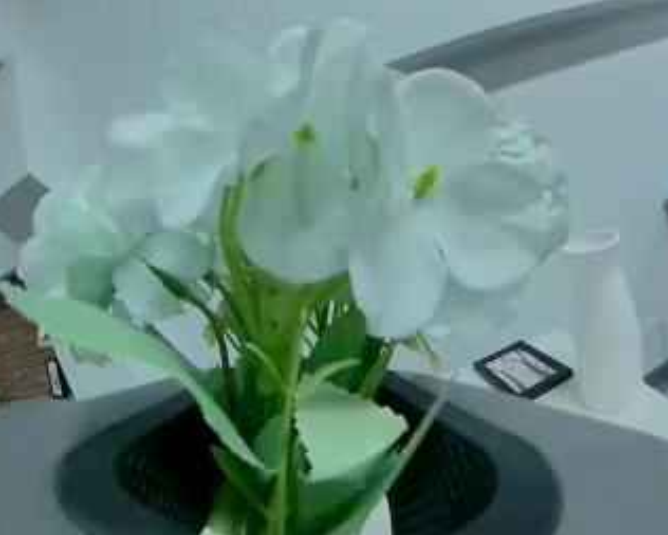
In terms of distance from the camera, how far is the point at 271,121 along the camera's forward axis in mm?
68

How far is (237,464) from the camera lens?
80 millimetres

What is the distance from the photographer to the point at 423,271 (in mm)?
78

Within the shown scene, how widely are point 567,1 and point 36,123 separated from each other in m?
1.85

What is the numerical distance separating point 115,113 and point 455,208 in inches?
48.09

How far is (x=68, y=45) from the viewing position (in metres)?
0.82

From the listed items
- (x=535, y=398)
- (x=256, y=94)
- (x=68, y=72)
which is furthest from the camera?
(x=68, y=72)

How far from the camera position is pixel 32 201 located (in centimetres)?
83.7

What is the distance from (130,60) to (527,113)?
4.507ft

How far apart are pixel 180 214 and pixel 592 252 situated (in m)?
0.44

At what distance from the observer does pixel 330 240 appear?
7.8cm

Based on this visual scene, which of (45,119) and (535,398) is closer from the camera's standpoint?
(535,398)

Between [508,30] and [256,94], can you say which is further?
[508,30]

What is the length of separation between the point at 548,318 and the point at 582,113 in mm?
708

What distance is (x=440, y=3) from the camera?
724 mm

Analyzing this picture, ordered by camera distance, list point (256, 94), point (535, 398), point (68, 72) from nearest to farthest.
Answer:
point (256, 94) < point (535, 398) < point (68, 72)

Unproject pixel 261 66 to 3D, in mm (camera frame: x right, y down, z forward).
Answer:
(-18, -51, 69)

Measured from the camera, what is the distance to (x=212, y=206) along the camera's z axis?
0.244ft

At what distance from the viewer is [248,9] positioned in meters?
0.77

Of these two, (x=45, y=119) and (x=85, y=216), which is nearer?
(x=85, y=216)

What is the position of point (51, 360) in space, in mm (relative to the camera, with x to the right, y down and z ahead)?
(-1419, 539, 1296)

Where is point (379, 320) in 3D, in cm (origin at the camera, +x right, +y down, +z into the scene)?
(1.1, 1.3, 8.0)

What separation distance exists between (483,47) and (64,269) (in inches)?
46.34
